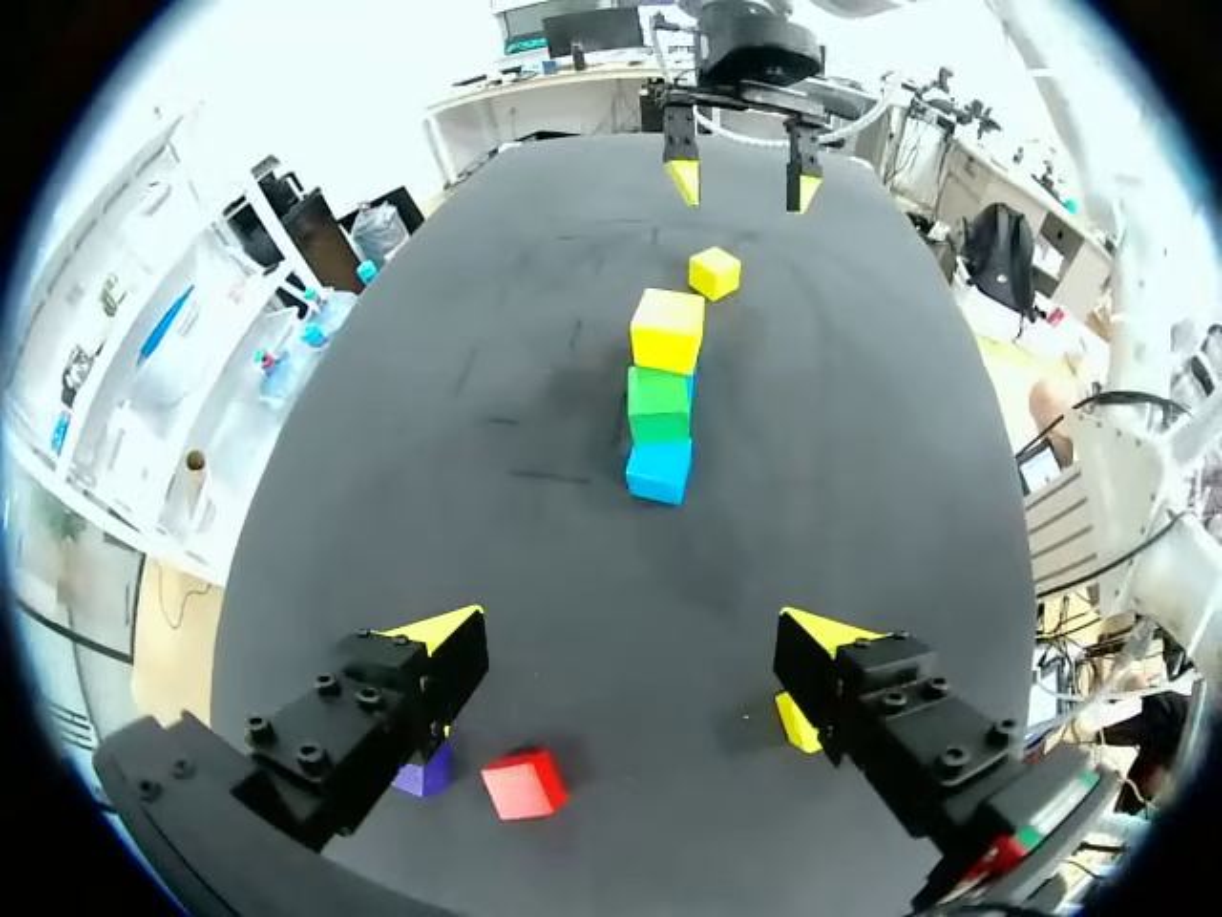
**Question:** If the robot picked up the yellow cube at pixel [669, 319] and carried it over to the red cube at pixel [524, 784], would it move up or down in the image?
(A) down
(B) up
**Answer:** A

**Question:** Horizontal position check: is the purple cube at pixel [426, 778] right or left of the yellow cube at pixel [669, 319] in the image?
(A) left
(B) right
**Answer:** A

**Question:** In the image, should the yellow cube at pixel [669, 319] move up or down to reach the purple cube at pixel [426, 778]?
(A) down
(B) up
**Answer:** A

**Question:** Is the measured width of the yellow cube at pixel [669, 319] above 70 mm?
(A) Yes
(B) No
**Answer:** B

